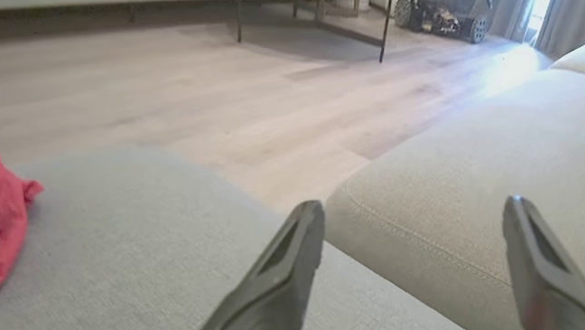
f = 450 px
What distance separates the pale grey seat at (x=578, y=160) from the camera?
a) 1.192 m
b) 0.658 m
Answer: b
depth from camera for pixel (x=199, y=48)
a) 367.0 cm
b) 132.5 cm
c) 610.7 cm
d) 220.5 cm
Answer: d
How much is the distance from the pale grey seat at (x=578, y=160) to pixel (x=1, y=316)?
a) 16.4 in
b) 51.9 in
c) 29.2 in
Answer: c
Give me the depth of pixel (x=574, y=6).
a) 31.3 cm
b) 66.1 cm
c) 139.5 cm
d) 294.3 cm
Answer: d
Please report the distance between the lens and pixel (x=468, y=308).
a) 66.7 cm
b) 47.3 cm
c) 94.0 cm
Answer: b
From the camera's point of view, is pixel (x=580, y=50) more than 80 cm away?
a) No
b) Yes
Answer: b
